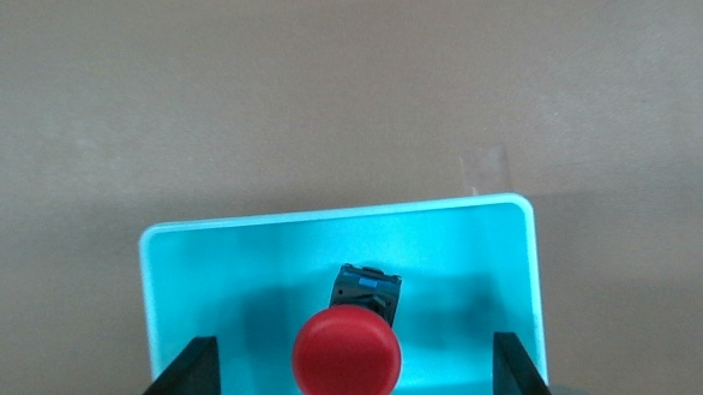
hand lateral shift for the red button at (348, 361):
left 0.4cm
